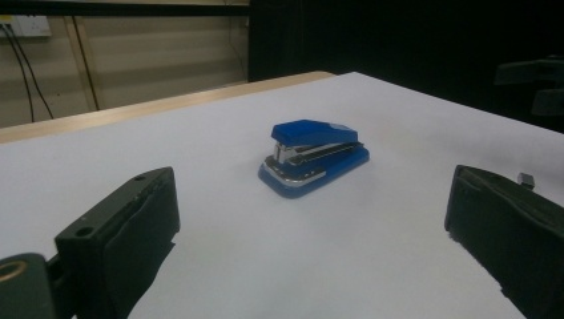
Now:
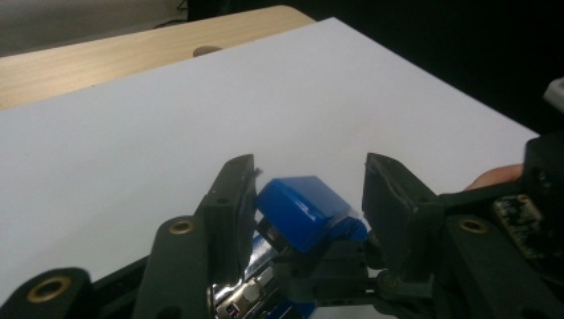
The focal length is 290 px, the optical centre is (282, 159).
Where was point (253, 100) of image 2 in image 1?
[298, 107]
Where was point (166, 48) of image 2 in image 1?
[244, 93]
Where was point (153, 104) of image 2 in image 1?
[241, 108]
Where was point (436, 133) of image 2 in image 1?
[431, 122]
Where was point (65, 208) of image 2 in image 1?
[204, 139]
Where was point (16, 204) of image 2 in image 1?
[183, 137]
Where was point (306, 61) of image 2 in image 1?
[334, 92]
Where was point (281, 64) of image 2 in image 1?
[316, 93]
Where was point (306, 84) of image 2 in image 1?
[333, 101]
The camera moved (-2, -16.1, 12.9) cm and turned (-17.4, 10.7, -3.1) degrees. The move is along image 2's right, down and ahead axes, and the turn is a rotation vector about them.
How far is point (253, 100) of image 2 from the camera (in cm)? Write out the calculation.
In image 1: (298, 107)
Lens distortion: small
Without the rotation = (298, 107) rotated by (17.4, -10.7, 3.1) degrees = (248, 6)
Parallax in y = 6 − 100 = -94 px
Pixels from centre = 6 − 159 = -153 px
Depth = (focal length × move down − pixels from centre × move ahead) ÷ parallax = (290 × (-16.1) − (-153) × 12.9) ÷ (-94) = (-4669 − (-1973.7)) ÷ (-94) = -2695.3 ÷ (-94) = 28.7 cm
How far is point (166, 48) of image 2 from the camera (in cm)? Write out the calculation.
In image 1: (244, 93)
Lens distortion: small
Without the rotation = (244, 93) rotated by (17.4, -10.7, 3.1) degrees = (184, -20)
Parallax in y = -20 − 48 = -68 px
Pixels from centre = -20 − 159 = -179 px
Depth = (focal length × move down − pixels from centre × move ahead) ÷ parallax = (290 × (-16.1) − (-179) × 12.9) ÷ (-68) = (-4669 − (-2309.1)) ÷ (-68) = -2359.9 ÷ (-68) = 34.7 cm
